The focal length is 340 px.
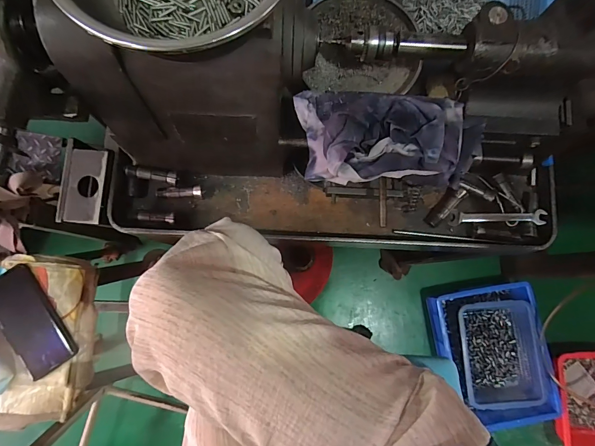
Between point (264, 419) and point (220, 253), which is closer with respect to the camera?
point (264, 419)

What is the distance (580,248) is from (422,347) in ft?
2.404

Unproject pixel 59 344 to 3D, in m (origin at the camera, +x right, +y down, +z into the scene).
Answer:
(-0.348, 0.178, 0.508)

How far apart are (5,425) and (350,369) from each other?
0.537 metres

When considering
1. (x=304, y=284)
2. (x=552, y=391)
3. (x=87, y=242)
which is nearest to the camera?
(x=304, y=284)

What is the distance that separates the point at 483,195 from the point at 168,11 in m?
0.503

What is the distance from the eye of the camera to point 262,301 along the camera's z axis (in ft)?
1.099

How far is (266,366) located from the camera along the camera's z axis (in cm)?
30.3

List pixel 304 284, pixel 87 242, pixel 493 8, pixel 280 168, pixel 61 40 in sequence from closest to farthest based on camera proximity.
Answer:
pixel 61 40
pixel 493 8
pixel 280 168
pixel 304 284
pixel 87 242

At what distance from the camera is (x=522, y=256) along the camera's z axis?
43.77 inches

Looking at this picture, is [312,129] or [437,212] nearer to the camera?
[312,129]

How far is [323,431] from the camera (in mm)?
309

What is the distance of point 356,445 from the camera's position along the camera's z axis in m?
0.313

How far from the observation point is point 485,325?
1.119 metres

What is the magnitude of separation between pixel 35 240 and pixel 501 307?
1546 millimetres

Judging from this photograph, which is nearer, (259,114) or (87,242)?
(259,114)

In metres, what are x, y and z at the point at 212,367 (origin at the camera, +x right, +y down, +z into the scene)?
(-0.074, 0.125, 0.297)

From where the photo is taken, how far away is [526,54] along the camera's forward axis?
0.334 m

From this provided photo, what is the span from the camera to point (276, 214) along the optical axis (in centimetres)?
55.3

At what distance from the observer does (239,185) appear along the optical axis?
0.561 m

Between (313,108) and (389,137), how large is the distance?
0.276 feet

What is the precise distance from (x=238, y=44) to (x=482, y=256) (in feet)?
3.758

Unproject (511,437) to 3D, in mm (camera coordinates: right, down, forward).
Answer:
(709, 711, 1137)
